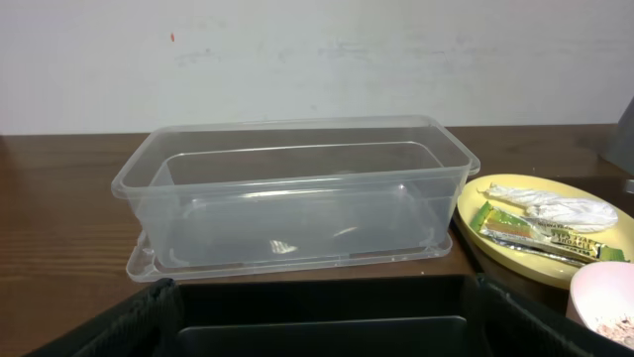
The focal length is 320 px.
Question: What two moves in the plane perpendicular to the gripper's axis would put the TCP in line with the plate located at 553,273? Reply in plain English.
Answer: Move the gripper 23 centimetres right and 14 centimetres down.

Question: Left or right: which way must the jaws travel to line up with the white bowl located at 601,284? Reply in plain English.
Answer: I'm going with right.

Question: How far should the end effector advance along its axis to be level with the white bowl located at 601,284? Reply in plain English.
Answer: 12 centimetres from the fingertips.

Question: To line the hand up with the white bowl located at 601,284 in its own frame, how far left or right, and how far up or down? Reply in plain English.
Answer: Move 23 centimetres right and 12 centimetres down.

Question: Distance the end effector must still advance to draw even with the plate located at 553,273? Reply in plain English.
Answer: I'd say 17 centimetres.

